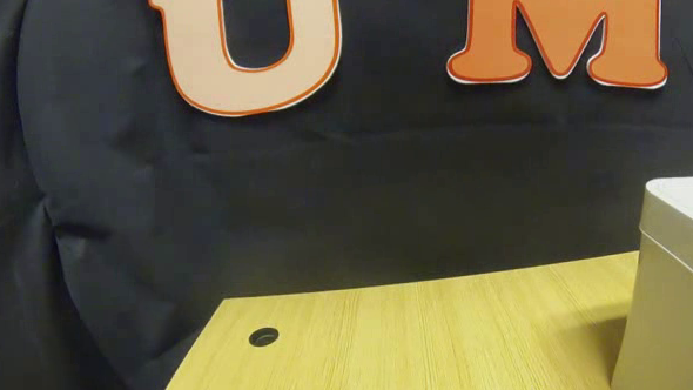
point-to-point distance the point at column 222, row 264–the bare wooden desk near column 437, row 365:
42.7 centimeters
the bare wooden desk near column 437, row 365 z distance from camera:
44.6 centimeters
depth at the point at column 483, row 360:
43.5 centimeters
farther object (the point at column 116, row 259 | the point at column 626, row 75):
the point at column 116, row 259
